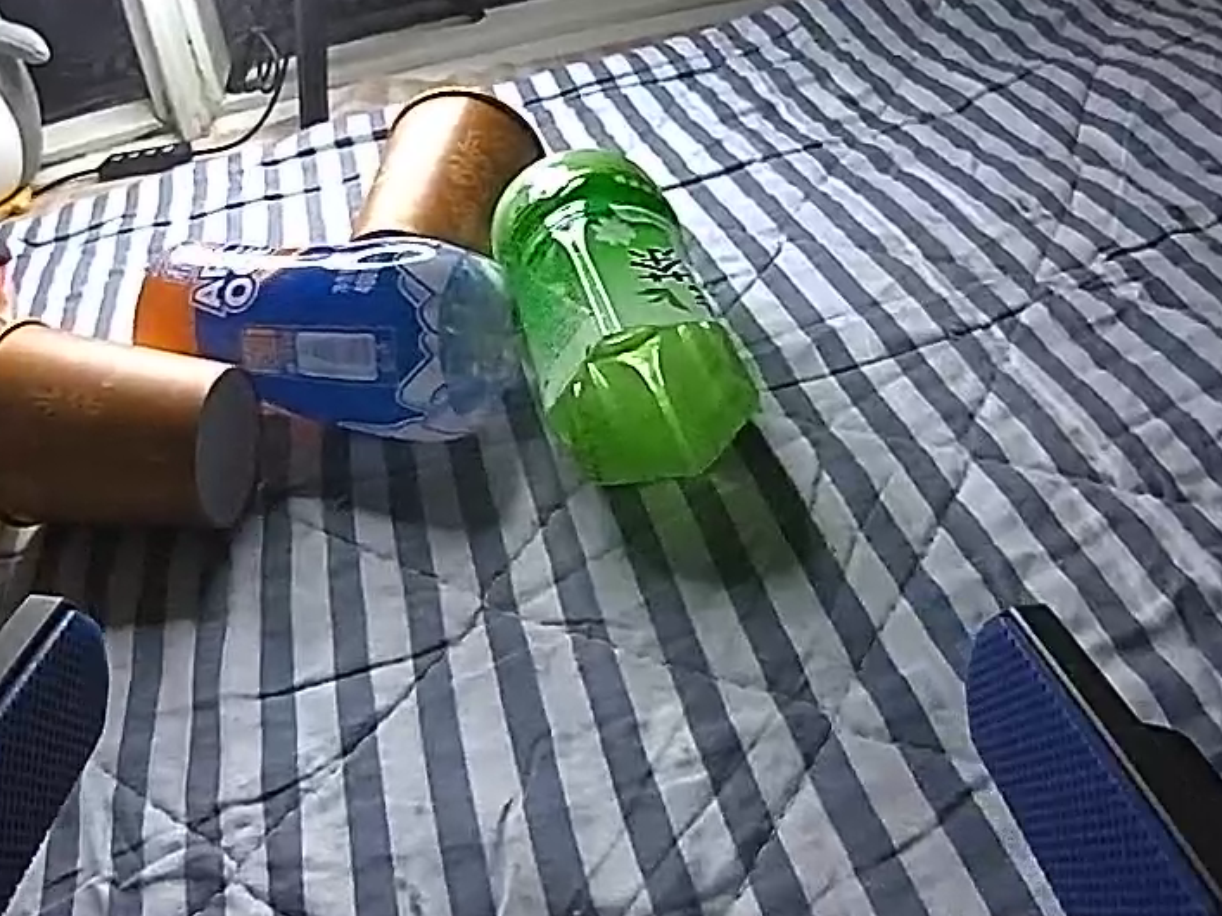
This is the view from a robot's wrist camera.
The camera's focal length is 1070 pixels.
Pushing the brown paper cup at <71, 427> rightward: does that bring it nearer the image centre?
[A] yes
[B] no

[A] yes

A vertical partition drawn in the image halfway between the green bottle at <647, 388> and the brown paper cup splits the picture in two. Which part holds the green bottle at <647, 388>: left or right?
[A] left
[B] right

[B] right

